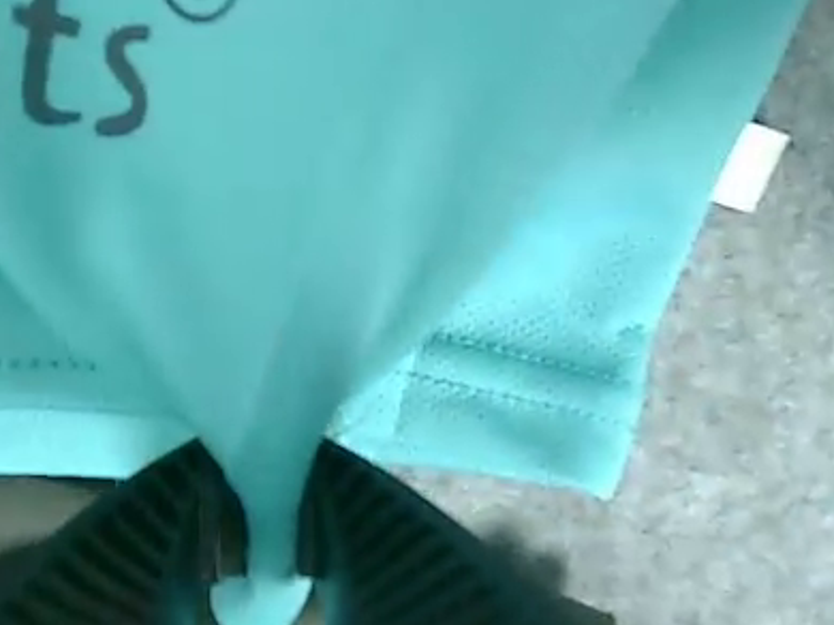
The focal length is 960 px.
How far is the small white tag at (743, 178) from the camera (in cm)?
15.1
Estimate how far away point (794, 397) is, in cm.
17.9
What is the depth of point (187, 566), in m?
0.11
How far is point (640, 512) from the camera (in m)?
0.18
